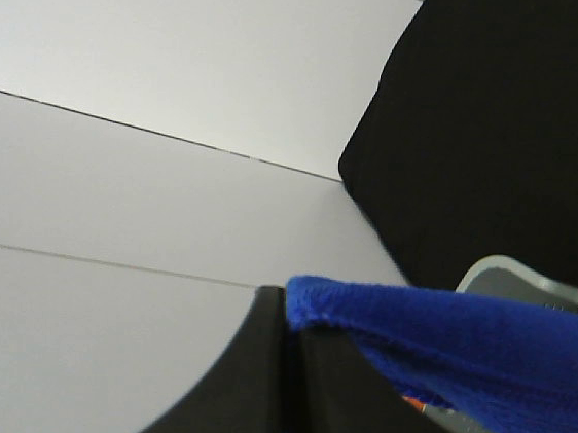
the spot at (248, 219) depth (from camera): 81.1 cm
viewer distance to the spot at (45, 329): 48.8 cm
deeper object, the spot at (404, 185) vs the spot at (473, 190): The spot at (404, 185)
